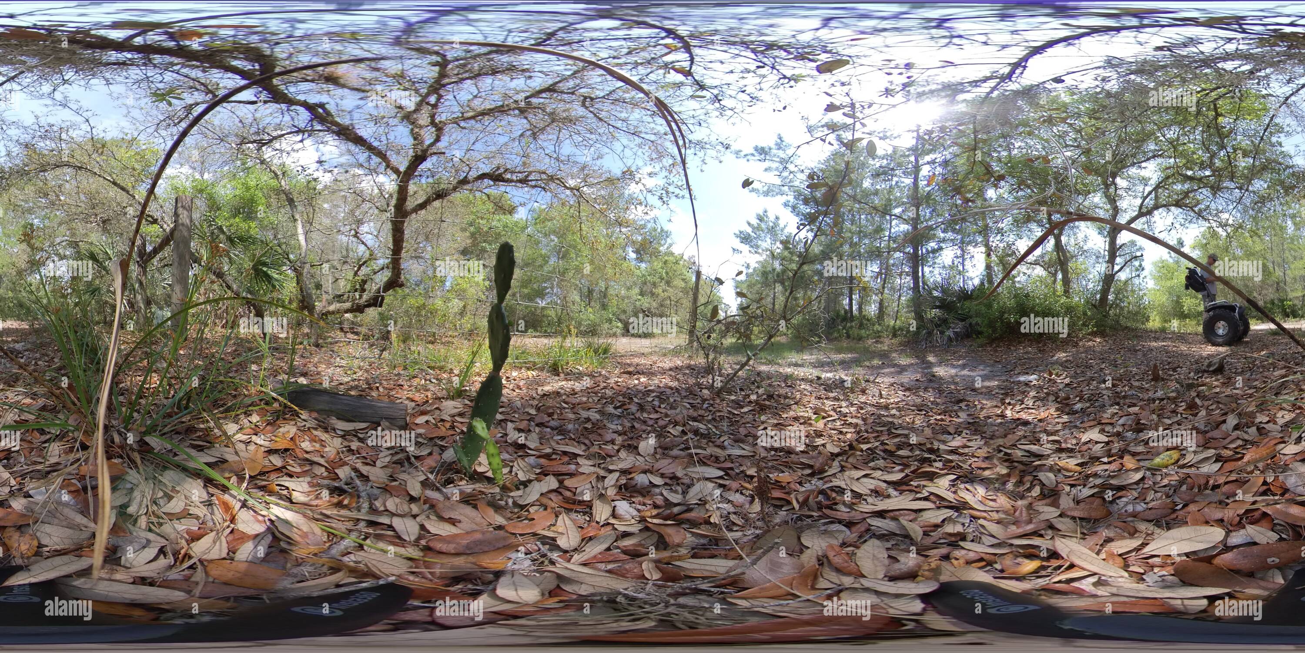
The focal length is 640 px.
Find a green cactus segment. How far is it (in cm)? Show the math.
Pixel: (492, 379)
Edges: (469, 473), (510, 243)
Size in pixels = √((510 - 469)² + (473 - 243)²) = 234 px
Real size ≈ 37.6 cm
Distance = focal length × real size / size in pixels = 640 × 37.6 / 234 = 102.8 cm
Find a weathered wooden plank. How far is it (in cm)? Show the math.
Pixel: (349, 406)
Edges: (286, 396), (406, 415)
Size in pixels = √((406 - 286)² + (415 - 396)²) = 121 px
Real size ≈ 27.9 cm
Distance = focal length × real size / size in pixels = 640 × 27.9 / 121 = 147.6 cm
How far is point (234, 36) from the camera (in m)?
1.20
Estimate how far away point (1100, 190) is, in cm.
129.0
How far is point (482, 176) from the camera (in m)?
1.49
